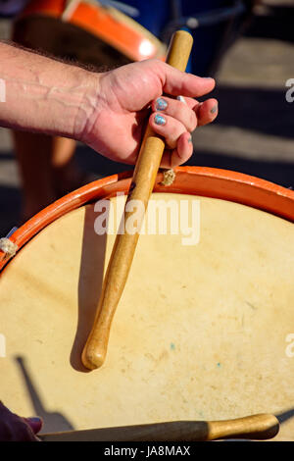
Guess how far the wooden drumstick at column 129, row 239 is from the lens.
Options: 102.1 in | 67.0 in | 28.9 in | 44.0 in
28.9 in
